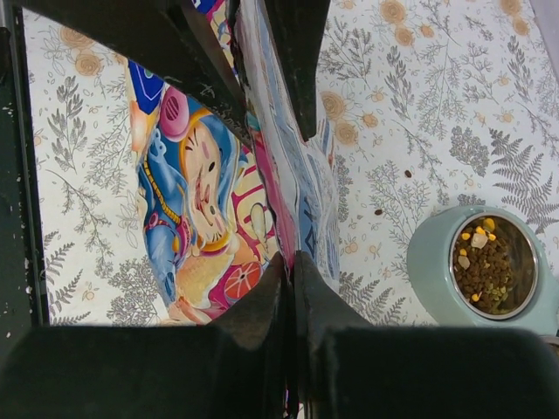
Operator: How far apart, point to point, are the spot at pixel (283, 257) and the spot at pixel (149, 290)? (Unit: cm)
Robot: 30 cm
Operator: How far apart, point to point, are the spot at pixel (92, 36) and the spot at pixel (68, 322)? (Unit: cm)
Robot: 37 cm
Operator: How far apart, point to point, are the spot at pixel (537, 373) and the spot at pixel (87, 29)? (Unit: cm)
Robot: 10 cm
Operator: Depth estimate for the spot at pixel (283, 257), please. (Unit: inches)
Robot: 5 in
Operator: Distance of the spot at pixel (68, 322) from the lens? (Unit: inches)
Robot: 15 in
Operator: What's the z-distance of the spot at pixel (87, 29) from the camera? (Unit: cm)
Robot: 8 cm
